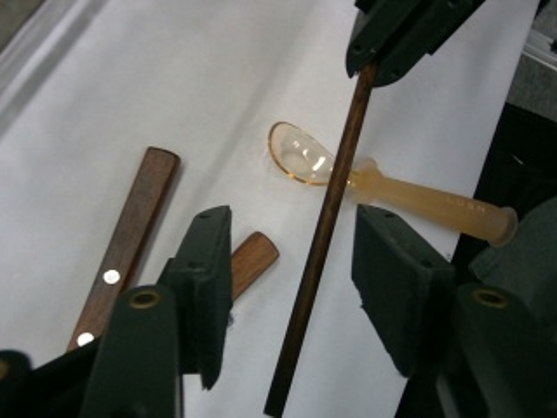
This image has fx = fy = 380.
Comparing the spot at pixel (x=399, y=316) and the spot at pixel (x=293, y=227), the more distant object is the spot at pixel (x=293, y=227).
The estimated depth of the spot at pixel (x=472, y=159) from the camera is 21 centimeters.
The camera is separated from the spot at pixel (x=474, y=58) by 23 centimeters.
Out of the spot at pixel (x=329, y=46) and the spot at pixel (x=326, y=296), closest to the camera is the spot at pixel (x=326, y=296).
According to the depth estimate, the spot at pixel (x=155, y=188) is 17 centimeters from the camera.
